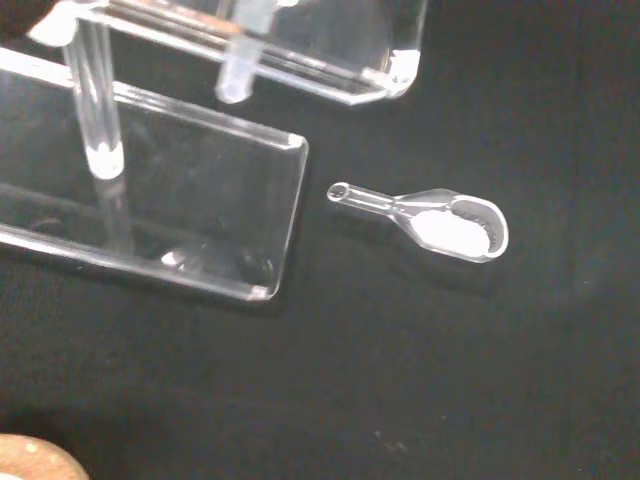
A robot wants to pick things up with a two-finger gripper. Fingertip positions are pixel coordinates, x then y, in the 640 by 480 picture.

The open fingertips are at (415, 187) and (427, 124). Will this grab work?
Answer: No

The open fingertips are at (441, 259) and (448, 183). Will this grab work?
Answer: Yes

